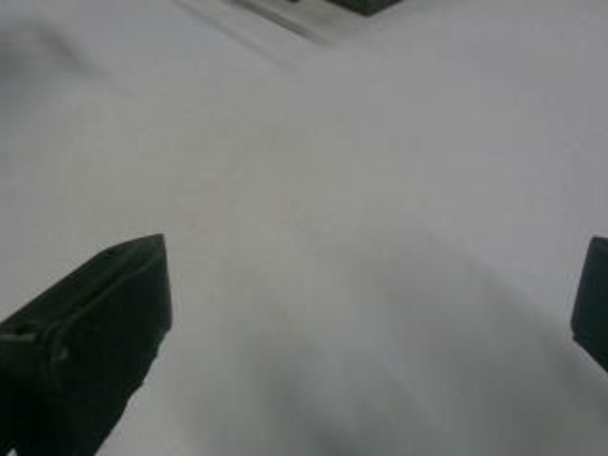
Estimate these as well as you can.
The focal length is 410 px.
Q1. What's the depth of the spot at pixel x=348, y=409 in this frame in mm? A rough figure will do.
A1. Around 143 mm

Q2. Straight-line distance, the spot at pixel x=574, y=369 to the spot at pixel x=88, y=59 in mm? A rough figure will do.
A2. Around 375 mm

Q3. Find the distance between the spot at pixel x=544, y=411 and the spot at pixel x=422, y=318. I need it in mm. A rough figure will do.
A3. Around 51 mm

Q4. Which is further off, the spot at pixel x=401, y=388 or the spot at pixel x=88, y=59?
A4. The spot at pixel x=88, y=59

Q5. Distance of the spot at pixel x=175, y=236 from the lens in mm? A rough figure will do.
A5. Around 204 mm

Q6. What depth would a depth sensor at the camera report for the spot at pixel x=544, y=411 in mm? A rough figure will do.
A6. Around 134 mm

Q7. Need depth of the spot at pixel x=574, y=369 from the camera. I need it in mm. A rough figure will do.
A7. Around 140 mm

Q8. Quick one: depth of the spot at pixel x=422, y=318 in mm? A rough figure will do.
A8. Around 161 mm

